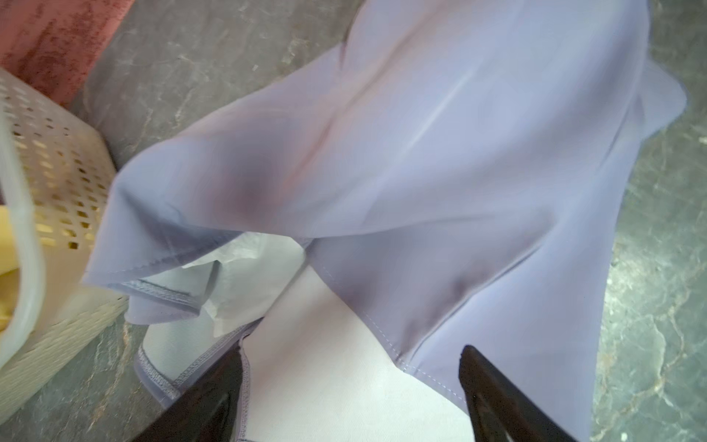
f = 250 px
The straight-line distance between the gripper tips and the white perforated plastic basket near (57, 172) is 27.8 centimeters.
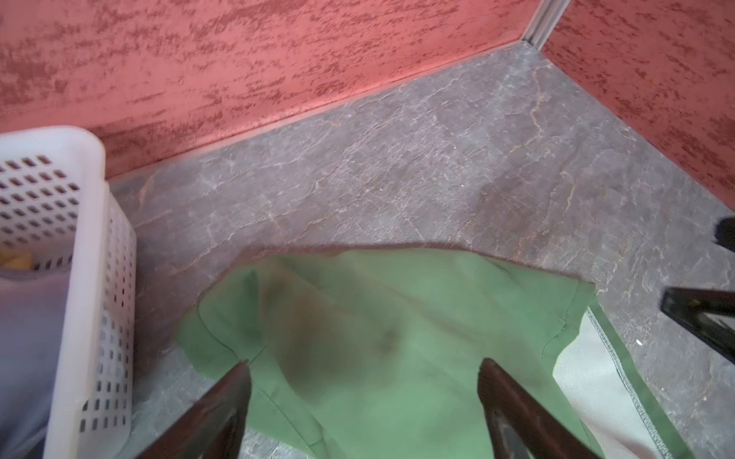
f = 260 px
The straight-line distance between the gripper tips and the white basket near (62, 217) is 33.6 centimeters.
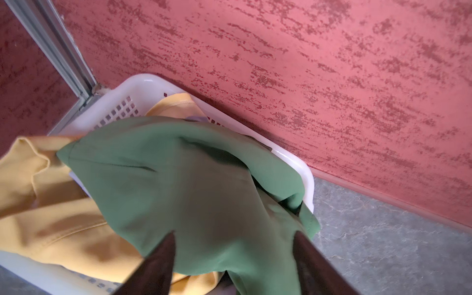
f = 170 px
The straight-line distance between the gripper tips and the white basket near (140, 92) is 27.9 centimeters.
